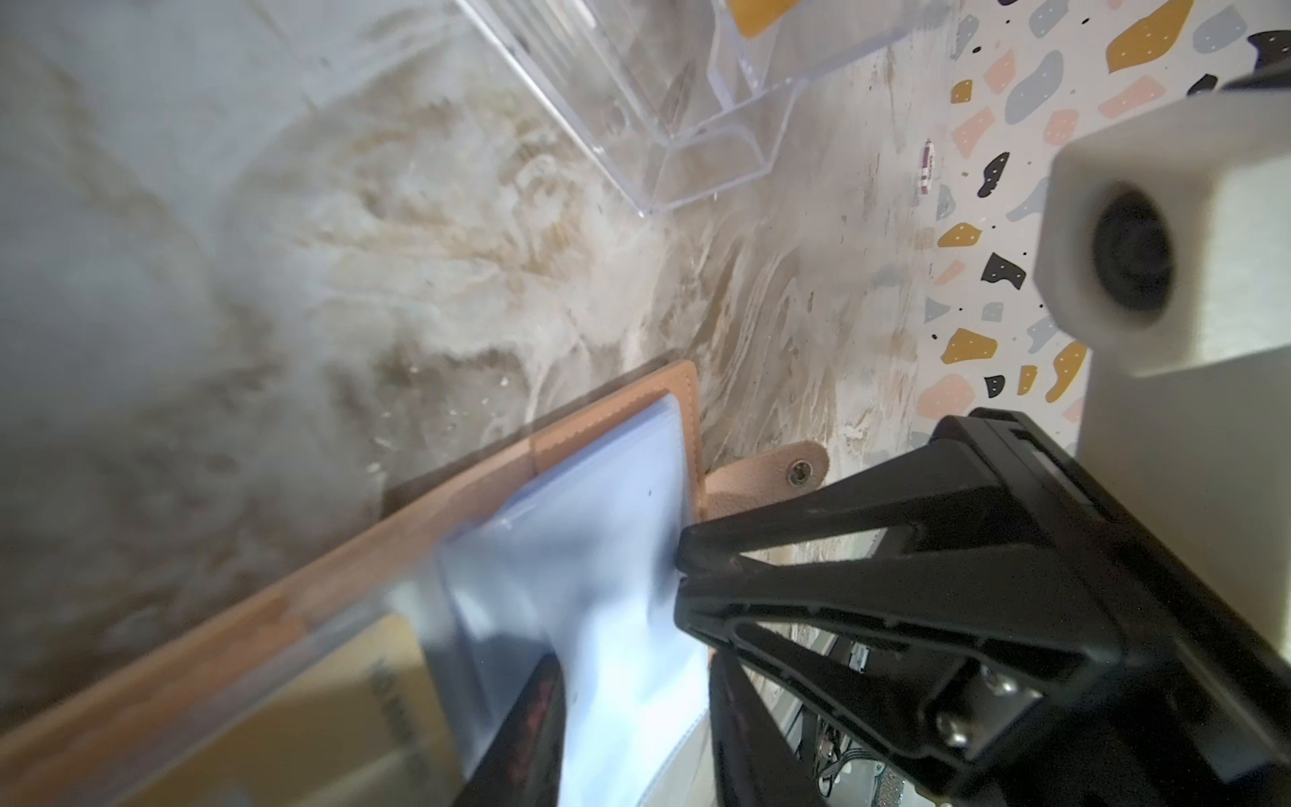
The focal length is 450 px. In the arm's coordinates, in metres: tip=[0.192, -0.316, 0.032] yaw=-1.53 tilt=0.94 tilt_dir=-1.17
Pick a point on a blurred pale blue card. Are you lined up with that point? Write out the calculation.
Blurred pale blue card: pixel (622, 671)
Spot straight below the gripper: (574, 653)
Offset right in the image ~ 0.016 m
Offset up in the image ~ -0.015 m
Image right, in the arm's axes = (cos(yaw), sin(yaw)) = (cos(-1.53), sin(-1.53)) = (0.041, -0.999)
Image up, in the arm's axes = (-sin(yaw), cos(yaw)) = (0.999, 0.041)
Move = offset right * image right + offset up * image up = 0.016 * (0.041, -0.999) + (-0.015) * (0.999, 0.041) = (-0.014, -0.017) m
Goal = tip + move = (0.192, -0.316) + (-0.014, -0.017) = (0.178, -0.333) m
Length of the move = sqrt((-0.014)**2 + (-0.017)**2) = 0.022 m
Lined up (within 0.02 m)? 0.022 >= 0.02, so no
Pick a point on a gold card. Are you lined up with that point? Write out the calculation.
Gold card: pixel (335, 713)
Spot straight below the gripper: (574, 653)
Offset right in the image ~ -0.046 m
Offset up in the image ~ 0.016 m, ignoring height (the point only appears below the landing spot because of the viewpoint)
Image right, in the arm's axes = (cos(yaw), sin(yaw)) = (cos(-1.53), sin(-1.53)) = (0.041, -0.999)
Image up, in the arm's axes = (-sin(yaw), cos(yaw)) = (0.999, 0.041)
Move = offset right * image right + offset up * image up = -0.046 * (0.041, -0.999) + 0.016 * (0.999, 0.041) = (0.014, 0.047) m
Goal = tip + move = (0.192, -0.316) + (0.014, 0.047) = (0.206, -0.269) m
Length of the move = sqrt(0.014**2 + 0.047**2) = 0.049 m
Lined up (within 0.02 m)? 0.049 >= 0.02, so no
